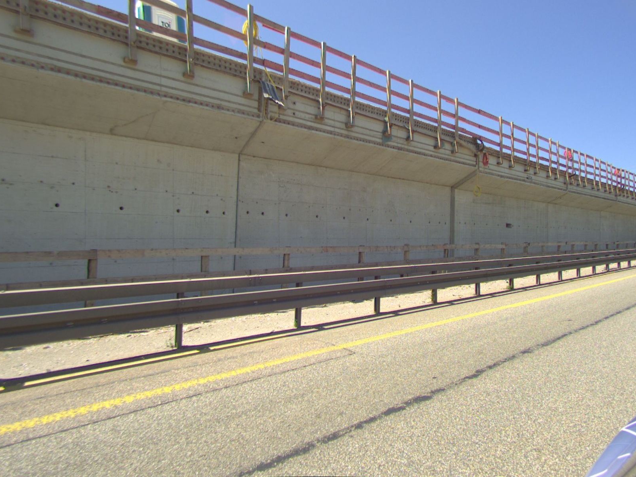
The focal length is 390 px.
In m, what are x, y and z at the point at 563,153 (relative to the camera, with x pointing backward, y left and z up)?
(-21.11, -13.13, 4.38)

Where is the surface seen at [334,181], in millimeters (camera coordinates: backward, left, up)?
(-12161, -502, 1691)

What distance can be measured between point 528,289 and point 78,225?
37.6 ft

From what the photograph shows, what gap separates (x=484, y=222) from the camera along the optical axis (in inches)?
702

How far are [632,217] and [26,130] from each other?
4225 centimetres

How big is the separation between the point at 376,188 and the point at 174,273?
23.8 ft

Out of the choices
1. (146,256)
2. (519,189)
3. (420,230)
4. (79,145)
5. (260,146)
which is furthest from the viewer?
(519,189)

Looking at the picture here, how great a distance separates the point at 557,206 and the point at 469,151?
11.9 m

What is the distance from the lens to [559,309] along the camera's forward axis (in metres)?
8.11

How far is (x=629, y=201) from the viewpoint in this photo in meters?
29.8

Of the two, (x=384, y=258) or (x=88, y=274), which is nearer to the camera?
(x=88, y=274)

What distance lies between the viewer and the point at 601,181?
2564 centimetres

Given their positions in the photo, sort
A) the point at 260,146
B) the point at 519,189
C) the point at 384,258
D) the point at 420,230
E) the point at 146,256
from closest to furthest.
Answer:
the point at 146,256, the point at 260,146, the point at 384,258, the point at 420,230, the point at 519,189

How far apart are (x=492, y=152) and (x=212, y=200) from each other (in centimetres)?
1195

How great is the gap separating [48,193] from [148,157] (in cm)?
203

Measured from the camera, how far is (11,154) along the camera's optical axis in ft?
23.4

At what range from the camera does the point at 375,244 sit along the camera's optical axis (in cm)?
1334

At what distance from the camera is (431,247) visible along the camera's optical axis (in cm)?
1284

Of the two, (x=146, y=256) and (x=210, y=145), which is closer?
(x=146, y=256)

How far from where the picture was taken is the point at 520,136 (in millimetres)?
17839

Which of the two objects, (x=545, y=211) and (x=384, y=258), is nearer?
(x=384, y=258)

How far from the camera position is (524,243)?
17.0 meters

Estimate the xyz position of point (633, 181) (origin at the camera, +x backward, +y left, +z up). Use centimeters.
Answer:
(-3002, -2399, 421)
